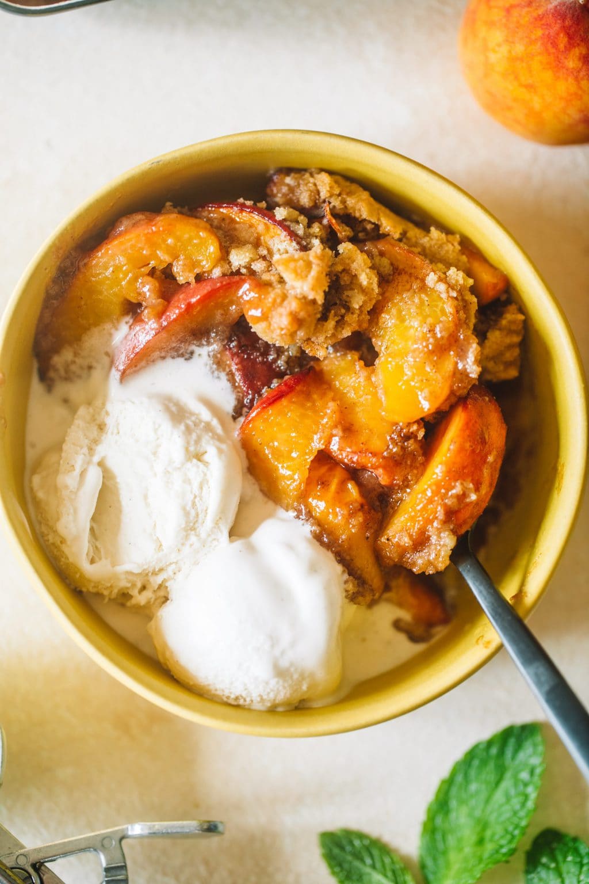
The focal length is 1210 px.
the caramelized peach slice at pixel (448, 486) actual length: 1.8 in
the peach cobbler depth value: 11.8 in
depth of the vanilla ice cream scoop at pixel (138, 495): 12.0 in
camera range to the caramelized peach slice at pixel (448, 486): 11.5 in
